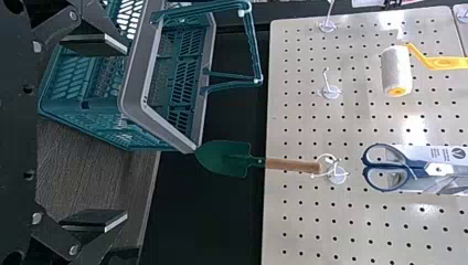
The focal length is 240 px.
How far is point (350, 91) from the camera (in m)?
0.509
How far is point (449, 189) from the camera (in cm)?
35.4
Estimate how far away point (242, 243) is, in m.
0.473
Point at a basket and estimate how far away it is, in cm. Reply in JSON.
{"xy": [145, 115], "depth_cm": 28.2}
